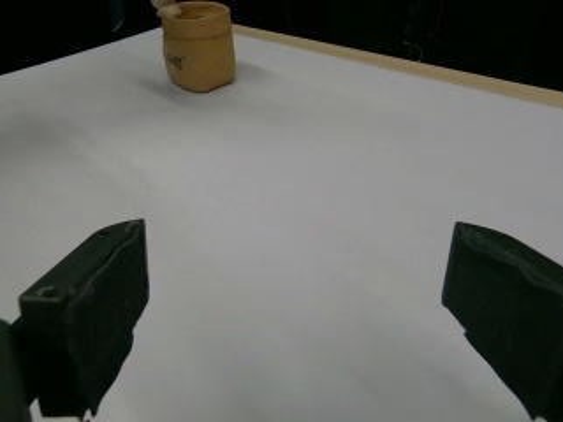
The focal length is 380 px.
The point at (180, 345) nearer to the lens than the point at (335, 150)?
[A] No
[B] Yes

B

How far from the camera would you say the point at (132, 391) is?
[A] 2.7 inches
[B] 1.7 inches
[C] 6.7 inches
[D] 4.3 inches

C

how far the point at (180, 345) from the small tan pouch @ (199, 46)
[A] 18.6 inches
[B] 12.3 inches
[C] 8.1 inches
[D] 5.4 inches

B

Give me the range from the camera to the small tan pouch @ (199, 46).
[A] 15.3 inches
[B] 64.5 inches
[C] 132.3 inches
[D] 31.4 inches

A

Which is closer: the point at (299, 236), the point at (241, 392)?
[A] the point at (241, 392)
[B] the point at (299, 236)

A

